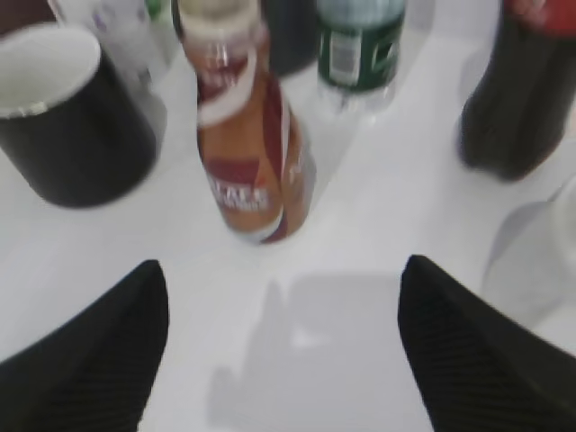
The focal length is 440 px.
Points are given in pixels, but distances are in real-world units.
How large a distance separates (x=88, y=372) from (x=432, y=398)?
2.66 inches

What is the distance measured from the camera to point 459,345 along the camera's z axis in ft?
0.28

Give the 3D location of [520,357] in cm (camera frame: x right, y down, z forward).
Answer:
(3.8, 2.6, 7.3)

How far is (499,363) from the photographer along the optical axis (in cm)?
7.3

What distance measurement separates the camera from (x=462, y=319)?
86 mm

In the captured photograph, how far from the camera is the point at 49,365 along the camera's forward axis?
0.235ft

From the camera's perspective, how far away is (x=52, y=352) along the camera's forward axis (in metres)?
0.08

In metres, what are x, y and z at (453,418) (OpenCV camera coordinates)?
(0.031, 0.042, 0.085)

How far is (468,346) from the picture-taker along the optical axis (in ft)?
0.27

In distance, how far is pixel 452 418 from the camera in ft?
0.28

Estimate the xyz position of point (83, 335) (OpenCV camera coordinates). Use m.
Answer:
(-0.038, 0.025, 0.081)

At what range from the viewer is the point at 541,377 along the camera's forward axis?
0.220ft

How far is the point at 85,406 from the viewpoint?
7.2 centimetres
